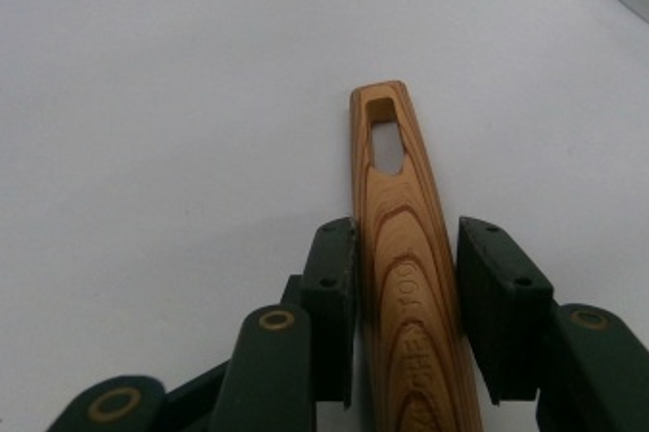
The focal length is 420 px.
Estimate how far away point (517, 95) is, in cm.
11.9
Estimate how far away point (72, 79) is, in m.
0.117
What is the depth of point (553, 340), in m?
0.066
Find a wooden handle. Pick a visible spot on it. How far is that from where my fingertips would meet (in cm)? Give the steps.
Where the fingertips would meet: pixel (400, 254), depth: about 11.2 cm
Wooden handle: pixel (427, 406), depth: about 7.6 cm
Forward = object depth - fingertip depth = 7.6 - 11.2 = -3.6 cm
Right of the fingertips: about 0.1 cm
Down from the fingertips: about 2.6 cm
Total distance = sqrt(forward^2 + right^2 + down^2) = sqrt((-3.6)^2 + 0.1^2 + 2.6^2) = 4.4 cm
